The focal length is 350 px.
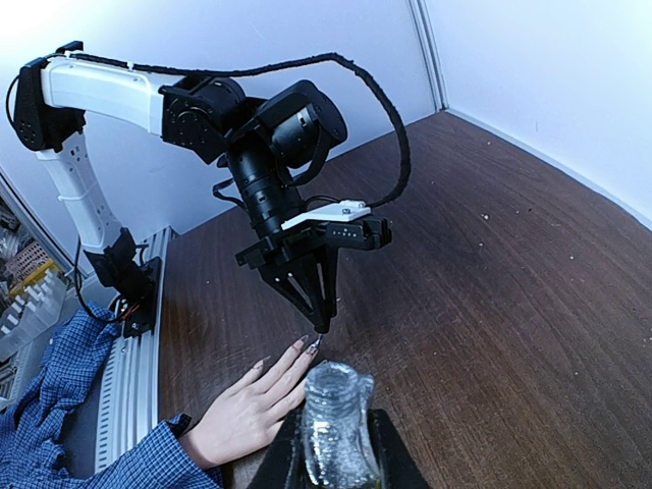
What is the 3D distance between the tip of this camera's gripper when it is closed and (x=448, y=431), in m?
0.246

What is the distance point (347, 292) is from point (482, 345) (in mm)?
185

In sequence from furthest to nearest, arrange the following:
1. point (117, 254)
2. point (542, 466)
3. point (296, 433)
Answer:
1. point (117, 254)
2. point (542, 466)
3. point (296, 433)

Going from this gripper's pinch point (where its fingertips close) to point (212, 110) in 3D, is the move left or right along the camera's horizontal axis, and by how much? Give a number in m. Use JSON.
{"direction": "left", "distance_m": 0.106}

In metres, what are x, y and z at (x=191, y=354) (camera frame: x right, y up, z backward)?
(-0.201, -0.160, -0.451)

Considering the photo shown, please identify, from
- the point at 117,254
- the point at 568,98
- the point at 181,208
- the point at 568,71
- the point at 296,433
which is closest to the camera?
the point at 296,433

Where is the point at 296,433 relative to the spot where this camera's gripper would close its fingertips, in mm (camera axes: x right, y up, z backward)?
(-10, 7, 15)

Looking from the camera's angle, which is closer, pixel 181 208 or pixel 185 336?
pixel 185 336

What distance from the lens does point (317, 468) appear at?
0.064 metres

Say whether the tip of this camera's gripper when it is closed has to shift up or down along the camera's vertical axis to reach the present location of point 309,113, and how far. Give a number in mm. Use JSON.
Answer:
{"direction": "up", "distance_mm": 166}

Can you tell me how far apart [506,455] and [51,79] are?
59.0 centimetres

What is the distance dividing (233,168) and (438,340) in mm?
281

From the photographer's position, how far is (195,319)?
501 millimetres

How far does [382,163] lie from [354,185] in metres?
0.080

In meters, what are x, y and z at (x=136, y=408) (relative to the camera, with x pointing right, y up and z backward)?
(-0.279, -0.237, -0.402)

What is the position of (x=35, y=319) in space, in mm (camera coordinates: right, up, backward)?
(-718, -187, -610)

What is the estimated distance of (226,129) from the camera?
0.296 metres

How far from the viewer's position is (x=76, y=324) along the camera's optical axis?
1.606ft

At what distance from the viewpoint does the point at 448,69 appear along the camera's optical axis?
0.698m

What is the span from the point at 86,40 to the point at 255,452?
29.58 inches

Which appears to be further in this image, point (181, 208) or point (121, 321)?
point (181, 208)

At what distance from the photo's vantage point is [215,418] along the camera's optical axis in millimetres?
328

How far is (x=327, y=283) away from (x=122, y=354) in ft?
1.317

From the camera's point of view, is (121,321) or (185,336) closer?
(185,336)

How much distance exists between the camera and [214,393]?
39.0cm

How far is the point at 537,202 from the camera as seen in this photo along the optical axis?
44.4 cm

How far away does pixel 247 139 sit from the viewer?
32.3 centimetres
